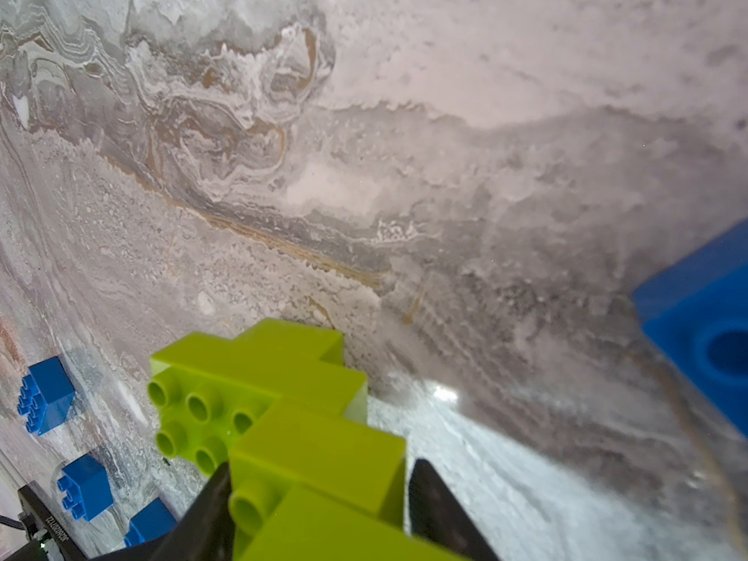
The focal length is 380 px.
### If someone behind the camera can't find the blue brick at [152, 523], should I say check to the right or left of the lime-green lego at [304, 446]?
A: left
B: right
A

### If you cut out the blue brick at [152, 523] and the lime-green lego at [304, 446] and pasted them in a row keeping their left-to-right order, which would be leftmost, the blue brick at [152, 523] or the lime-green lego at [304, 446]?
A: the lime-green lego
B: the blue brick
B

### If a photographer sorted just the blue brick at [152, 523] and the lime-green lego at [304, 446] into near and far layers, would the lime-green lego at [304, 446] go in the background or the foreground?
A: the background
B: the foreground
B

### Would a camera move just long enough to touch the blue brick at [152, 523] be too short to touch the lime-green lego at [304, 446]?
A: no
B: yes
A

